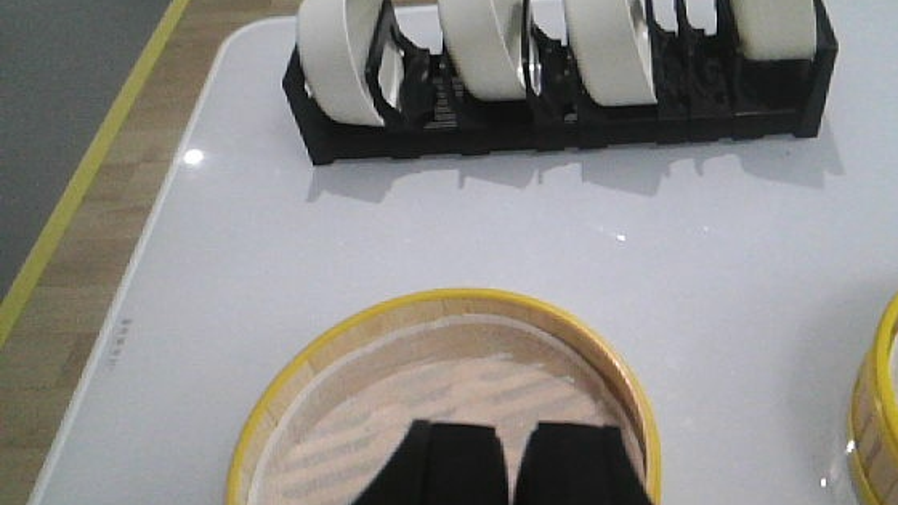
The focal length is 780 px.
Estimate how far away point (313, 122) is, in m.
0.62
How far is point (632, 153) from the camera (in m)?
0.62
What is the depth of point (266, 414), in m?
0.43
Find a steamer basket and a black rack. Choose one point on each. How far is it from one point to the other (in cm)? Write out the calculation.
Steamer basket: pixel (501, 359), depth ~ 48.0 cm
Black rack: pixel (714, 95), depth ~ 61.7 cm
Gap in the image plane ~ 25.7 cm
Depth gap = 61.7 - 48.0 = 13.7 cm
Total distance = sqrt(gap in the image plane**2 + depth gap**2) = sqrt(25.7**2 + 13.7**2) = 29.1 cm
